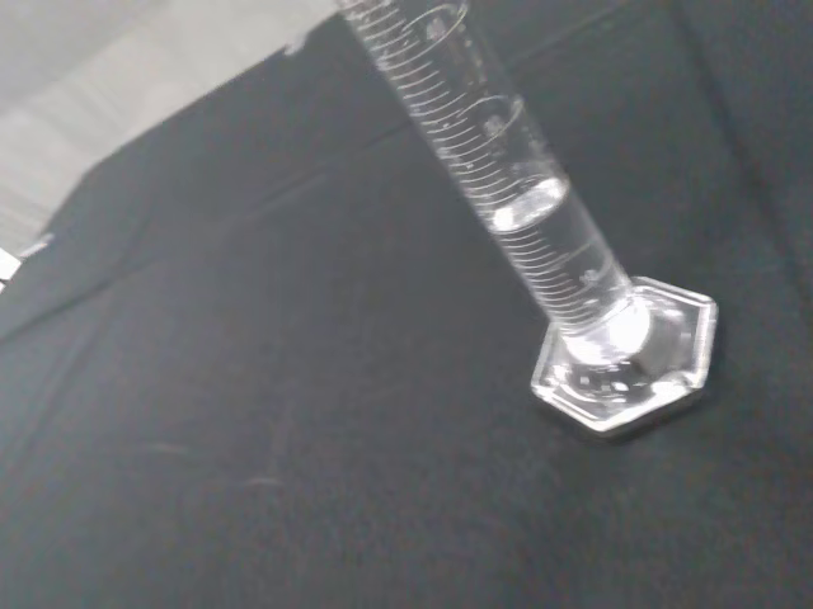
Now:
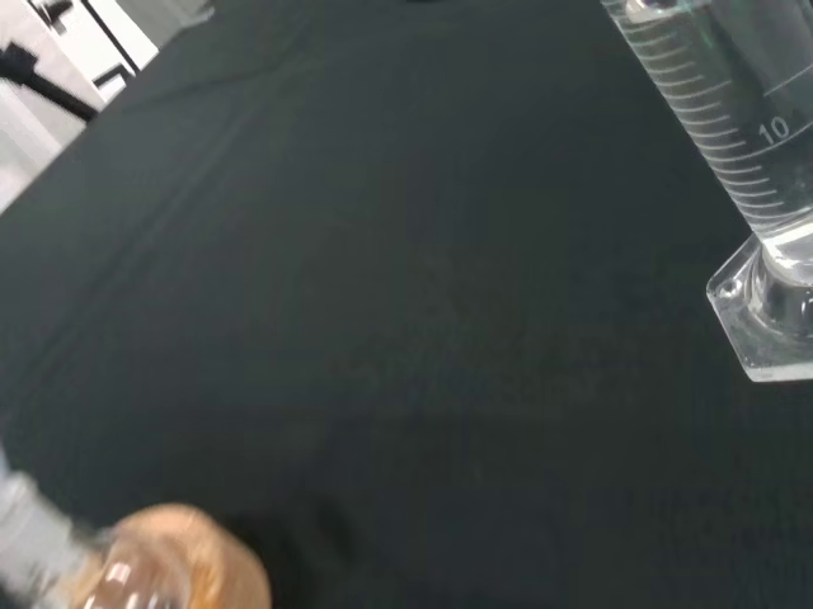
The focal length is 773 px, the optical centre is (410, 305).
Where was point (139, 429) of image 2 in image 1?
out of view
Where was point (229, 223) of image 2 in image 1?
[58, 474]
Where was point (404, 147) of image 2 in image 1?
[231, 347]
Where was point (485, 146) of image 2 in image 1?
[309, 330]
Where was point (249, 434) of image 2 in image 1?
out of view
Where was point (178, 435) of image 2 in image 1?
out of view
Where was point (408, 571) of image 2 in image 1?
out of view
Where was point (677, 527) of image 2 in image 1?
out of view
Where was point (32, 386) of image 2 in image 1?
out of view
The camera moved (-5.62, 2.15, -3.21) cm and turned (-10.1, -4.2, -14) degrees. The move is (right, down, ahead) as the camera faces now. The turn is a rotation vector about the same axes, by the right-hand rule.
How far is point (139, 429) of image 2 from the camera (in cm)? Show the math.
In image 1: out of view, so can't triangulate
Estimated depth ≈ 37.6 cm
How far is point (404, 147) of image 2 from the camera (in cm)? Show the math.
In image 1: (231, 347)
Lens distortion: small
With the camera's turn undone = (231, 347) rotated by (10.1, 4.2, 14) degrees = (300, 174)
Shift in x = 300 - 404 = -104 px
Pixels from centre = 300 - 410 = -110 px
Depth = (focal length * move right - pixels from centre * move ahead) / shift = (773 * (-5.62) - (-110) * (-3.21)) / (-104) = (-4344.26 - 353.1) / (-104) = -4697.36 / (-104) = 45.2 cm
